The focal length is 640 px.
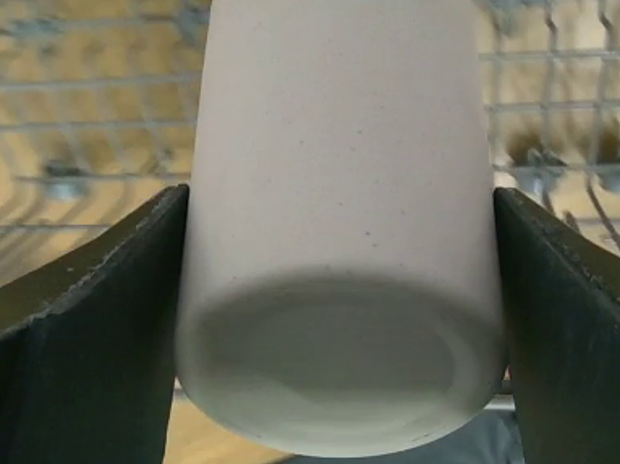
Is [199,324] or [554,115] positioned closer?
[199,324]

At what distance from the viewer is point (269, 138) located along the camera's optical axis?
0.384 feet

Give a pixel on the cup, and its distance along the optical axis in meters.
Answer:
(342, 134), 0.114 meters

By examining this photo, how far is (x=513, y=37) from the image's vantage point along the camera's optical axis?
0.372 meters

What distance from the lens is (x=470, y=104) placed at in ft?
0.439

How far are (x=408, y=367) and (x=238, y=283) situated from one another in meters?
0.034

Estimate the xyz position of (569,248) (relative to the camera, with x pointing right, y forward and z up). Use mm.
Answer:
(40, 96, -2)

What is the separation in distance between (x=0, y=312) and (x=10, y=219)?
17.63 inches

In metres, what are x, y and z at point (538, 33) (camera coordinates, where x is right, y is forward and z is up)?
(0.137, 0.368, 0.120)

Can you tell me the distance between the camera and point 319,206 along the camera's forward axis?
0.351ft

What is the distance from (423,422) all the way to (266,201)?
0.173 ft

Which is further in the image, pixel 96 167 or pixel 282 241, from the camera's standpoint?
pixel 96 167

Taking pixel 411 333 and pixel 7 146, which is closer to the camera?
pixel 411 333

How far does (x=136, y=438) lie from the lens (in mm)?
106

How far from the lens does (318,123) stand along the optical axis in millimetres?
115

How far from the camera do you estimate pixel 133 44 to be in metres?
0.424

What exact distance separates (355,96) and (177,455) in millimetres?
462

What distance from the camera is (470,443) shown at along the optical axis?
46.6 cm
